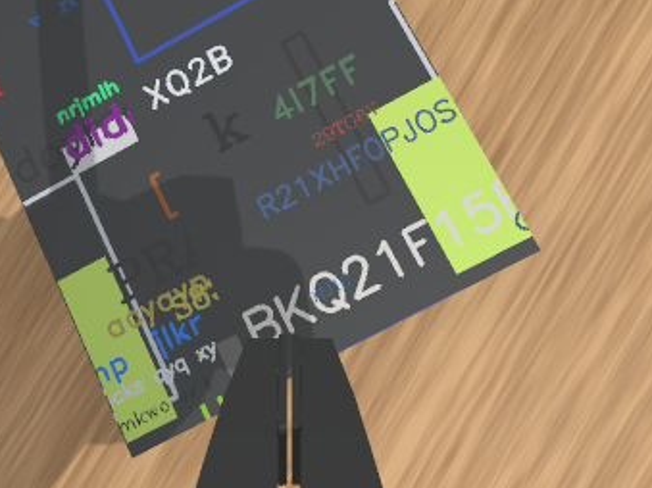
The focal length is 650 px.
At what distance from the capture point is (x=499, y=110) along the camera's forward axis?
0.211 meters

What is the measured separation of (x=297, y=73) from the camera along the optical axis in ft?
0.684

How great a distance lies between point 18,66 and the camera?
219 millimetres

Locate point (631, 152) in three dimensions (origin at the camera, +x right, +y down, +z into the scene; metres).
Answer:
(0.095, -0.029, 0.206)

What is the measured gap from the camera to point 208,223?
207 mm

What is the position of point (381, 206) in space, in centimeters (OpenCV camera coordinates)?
(1.7, -1.2, 20.2)

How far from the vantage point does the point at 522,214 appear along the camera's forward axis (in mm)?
207

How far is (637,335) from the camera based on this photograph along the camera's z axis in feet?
0.660

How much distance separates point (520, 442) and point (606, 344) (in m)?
0.040

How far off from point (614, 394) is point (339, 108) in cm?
12.1

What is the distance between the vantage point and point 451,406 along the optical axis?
0.205 m

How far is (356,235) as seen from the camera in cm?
20.2
